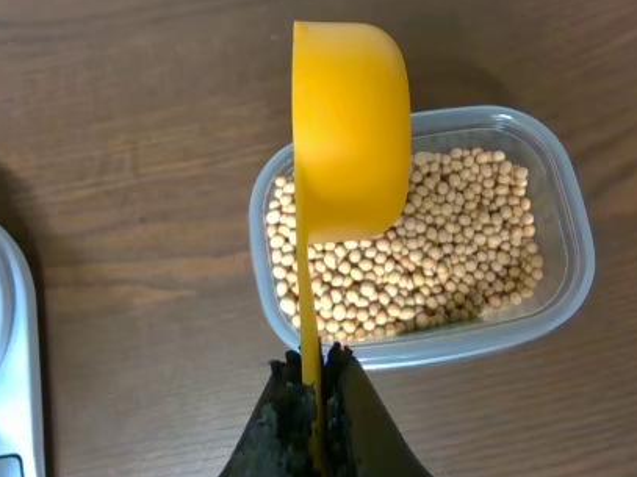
[request] Checking: how far is point (572, 219) from my camera right now?
[reply] 24.5 centimeters
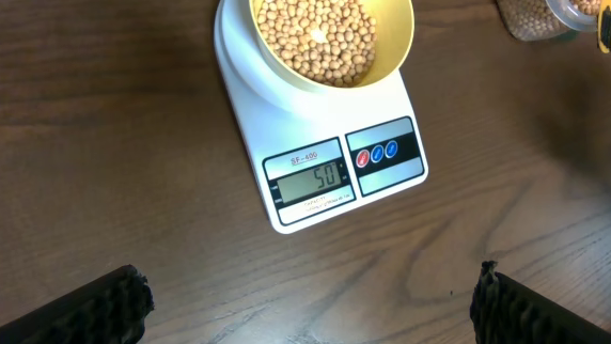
[request] Checking: how far is point (128, 214) from my camera right now?
[reply] 25.7 centimeters
